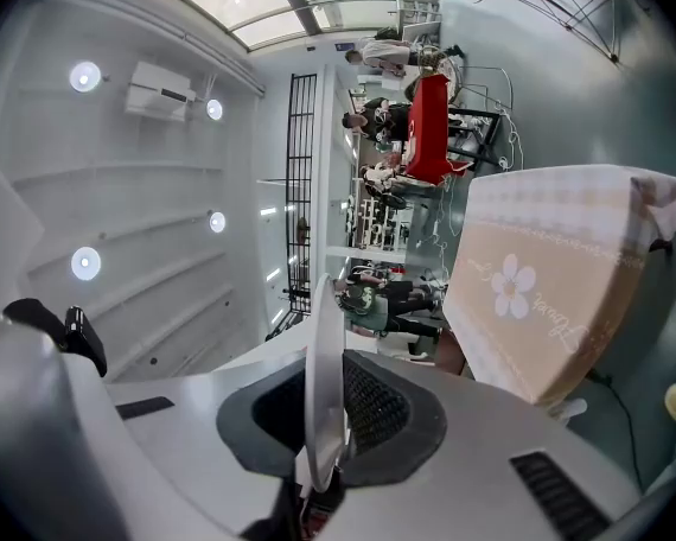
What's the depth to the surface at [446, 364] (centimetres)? around 108.1 cm
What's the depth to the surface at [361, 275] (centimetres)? around 289.0 cm
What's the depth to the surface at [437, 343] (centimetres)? around 212.0 cm
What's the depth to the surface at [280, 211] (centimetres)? around 645.7 cm
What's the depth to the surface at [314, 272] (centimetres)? around 567.9 cm
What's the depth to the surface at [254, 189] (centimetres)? around 522.9 cm
